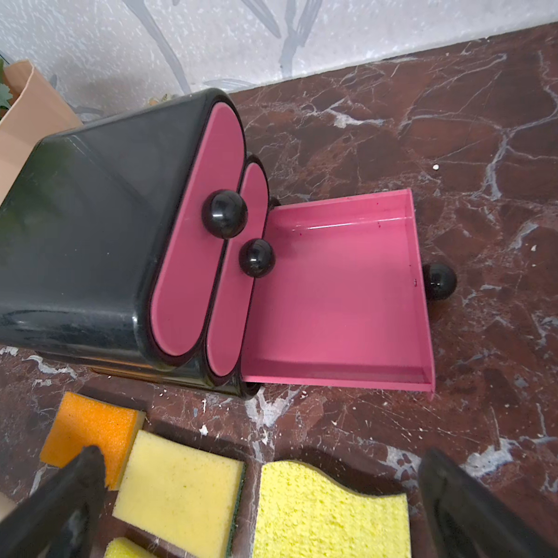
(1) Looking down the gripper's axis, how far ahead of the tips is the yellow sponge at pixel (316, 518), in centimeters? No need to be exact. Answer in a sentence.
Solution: Along where the gripper points, the separation between its tips and the yellow sponge at pixel (316, 518) is 7 centimeters.
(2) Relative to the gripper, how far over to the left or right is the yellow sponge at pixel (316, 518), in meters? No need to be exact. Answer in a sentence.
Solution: The side-to-side move that centers the gripper on the yellow sponge at pixel (316, 518) is 0.04 meters to the right.
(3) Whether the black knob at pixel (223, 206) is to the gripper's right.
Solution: no
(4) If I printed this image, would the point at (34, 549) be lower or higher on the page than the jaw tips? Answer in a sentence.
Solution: In the image, the point at (34, 549) appears lower than the jaw tips.
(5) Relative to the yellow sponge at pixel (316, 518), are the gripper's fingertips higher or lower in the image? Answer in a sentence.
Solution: The gripper's fingertips are higher in the image.
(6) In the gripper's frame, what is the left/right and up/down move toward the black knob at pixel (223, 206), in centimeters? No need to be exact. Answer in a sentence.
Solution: Aligning the claw with the black knob at pixel (223, 206) in the gripper's frame takes 2 centimeters to the left and 4 centimeters up.
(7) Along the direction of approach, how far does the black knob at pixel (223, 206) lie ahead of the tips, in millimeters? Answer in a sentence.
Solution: The remaining forward travel before the fingers are even with the black knob at pixel (223, 206) is 138 millimeters.
